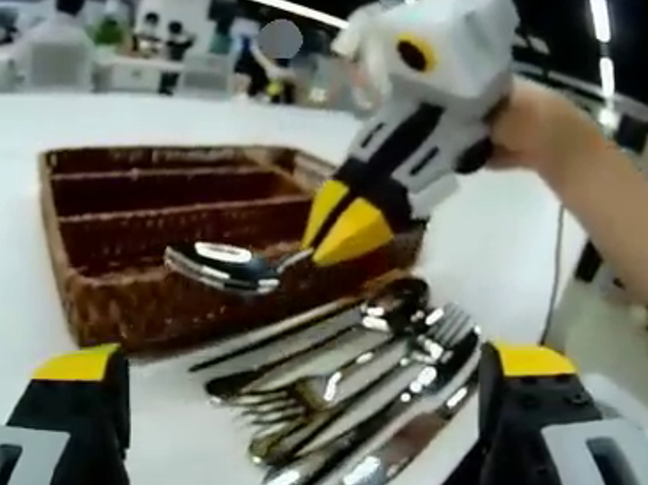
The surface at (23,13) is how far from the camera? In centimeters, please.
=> 233.8 cm
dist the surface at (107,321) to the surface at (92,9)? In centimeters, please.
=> 419.6 cm
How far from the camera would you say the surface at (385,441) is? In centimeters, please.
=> 18.1 cm
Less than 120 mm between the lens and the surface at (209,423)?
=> No
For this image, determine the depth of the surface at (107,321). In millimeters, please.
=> 170 mm
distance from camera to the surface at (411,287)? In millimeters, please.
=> 299 mm
